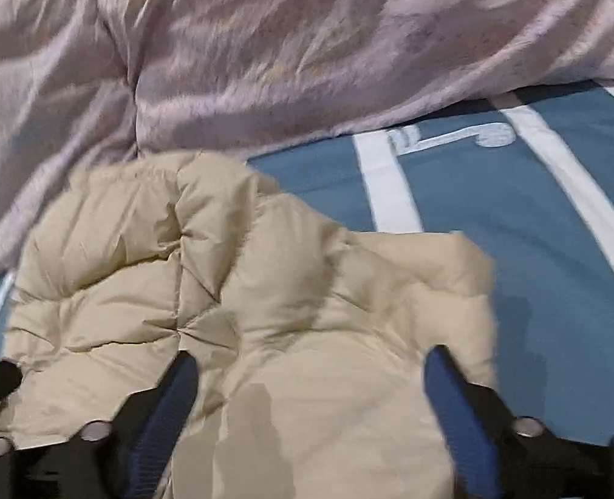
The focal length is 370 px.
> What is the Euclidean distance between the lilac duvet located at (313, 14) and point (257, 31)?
Roughly 1.9 inches
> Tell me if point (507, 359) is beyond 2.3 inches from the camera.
Yes
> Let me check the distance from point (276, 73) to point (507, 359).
Roughly 10.6 inches
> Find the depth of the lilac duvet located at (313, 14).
Roughly 9.9 inches
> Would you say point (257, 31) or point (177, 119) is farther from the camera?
Point (177, 119)
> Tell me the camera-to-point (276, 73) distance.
Roughly 11.4 inches
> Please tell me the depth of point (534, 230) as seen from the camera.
Roughly 7.3 inches
